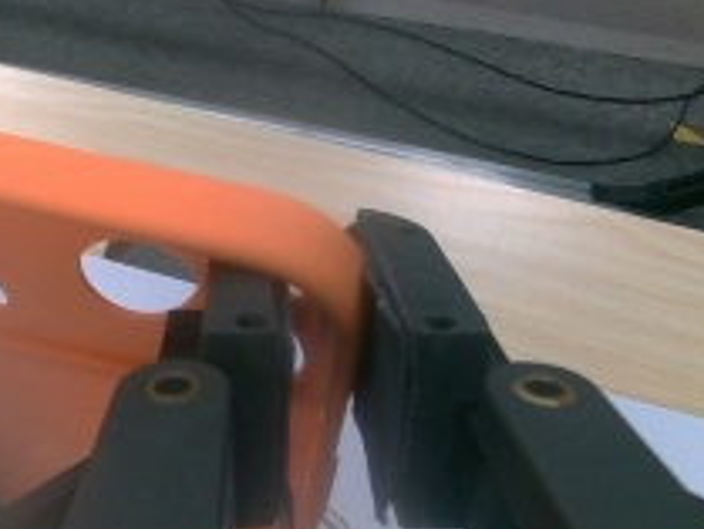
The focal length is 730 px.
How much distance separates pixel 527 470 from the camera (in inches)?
2.54

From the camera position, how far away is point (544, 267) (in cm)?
31.3

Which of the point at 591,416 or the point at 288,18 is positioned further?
the point at 288,18

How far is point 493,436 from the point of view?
0.233ft

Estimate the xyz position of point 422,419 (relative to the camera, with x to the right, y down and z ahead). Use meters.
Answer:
(0.007, 0.016, 0.079)

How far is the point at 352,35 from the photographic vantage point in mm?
1463

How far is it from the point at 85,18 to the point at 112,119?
3.987 feet

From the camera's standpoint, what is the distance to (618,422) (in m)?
0.071

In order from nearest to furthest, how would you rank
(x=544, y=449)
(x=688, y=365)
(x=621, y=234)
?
(x=544, y=449) < (x=688, y=365) < (x=621, y=234)

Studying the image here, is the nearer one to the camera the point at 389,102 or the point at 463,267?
the point at 463,267

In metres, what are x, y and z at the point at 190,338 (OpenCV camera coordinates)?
(-0.018, 0.008, 0.082)

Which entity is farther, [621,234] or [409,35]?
[409,35]

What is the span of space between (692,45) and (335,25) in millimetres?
722

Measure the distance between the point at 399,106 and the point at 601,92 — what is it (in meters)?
0.399

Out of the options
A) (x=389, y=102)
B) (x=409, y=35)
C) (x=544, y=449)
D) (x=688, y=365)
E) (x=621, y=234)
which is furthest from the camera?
(x=409, y=35)

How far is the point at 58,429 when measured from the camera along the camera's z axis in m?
0.124

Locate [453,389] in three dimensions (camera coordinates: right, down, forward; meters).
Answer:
(0.010, 0.013, 0.078)

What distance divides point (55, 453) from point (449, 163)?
121.4 centimetres

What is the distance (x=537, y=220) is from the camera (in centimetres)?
32.7

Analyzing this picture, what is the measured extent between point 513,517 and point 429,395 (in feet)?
0.053

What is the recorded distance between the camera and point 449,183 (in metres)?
0.332

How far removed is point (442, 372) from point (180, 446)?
29 millimetres

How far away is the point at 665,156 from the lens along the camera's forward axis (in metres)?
1.387
